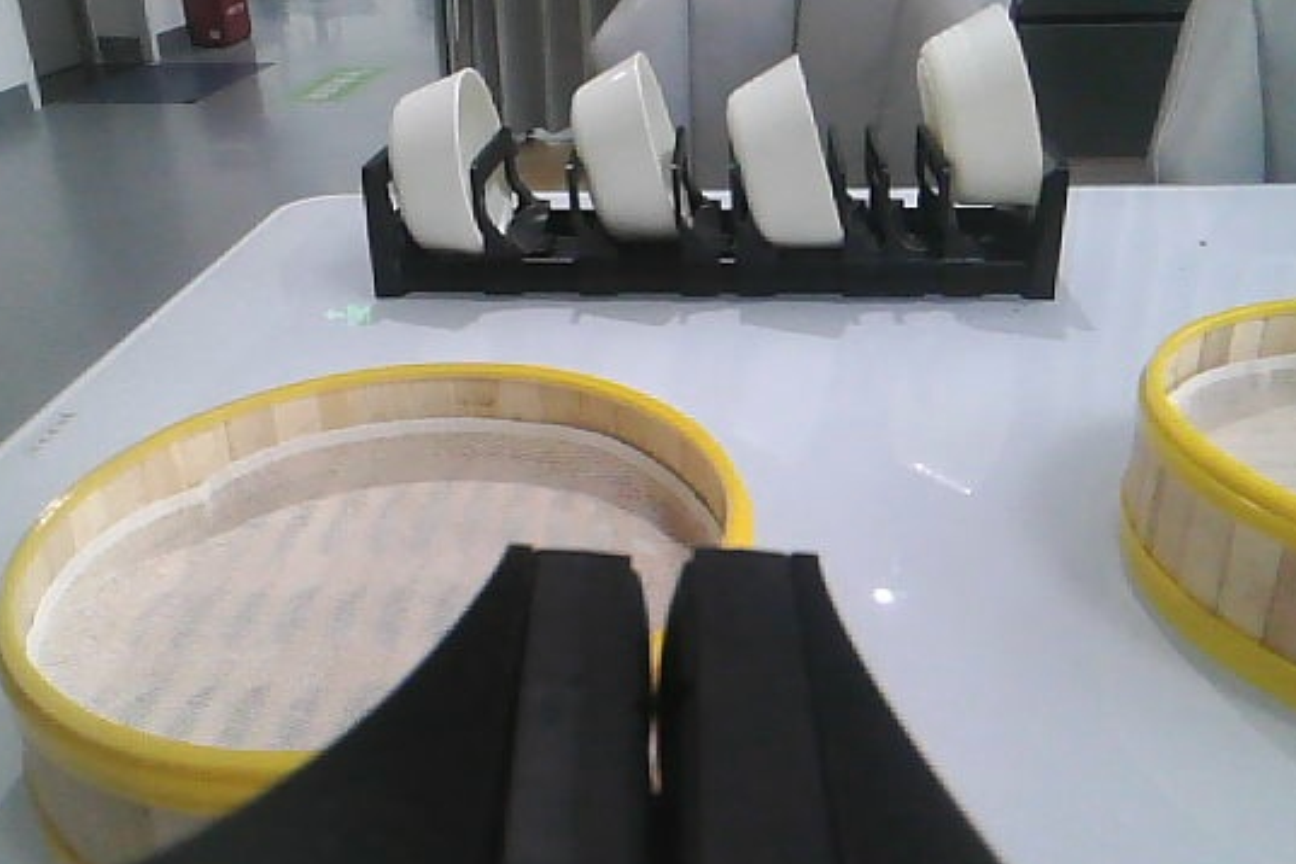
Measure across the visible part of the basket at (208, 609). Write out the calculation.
Physical size: about 21.9 cm
Edges: (15, 708), (662, 405)
Size in pixels = sqrt((662 - 15)^2 + (708 - 405)^2) = 714 px
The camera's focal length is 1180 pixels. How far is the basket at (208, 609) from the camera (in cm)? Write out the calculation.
Depth = focal length * physical size / size in pixels = 1180 * 21.9 / 714 = 36.2 cm
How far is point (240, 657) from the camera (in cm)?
37.2
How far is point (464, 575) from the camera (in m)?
0.411
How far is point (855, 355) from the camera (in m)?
0.620
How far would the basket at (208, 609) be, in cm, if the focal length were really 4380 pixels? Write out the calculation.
Depth = focal length * physical size / size in pixels = 4380 * 21.9 / 714 = 134.3 cm
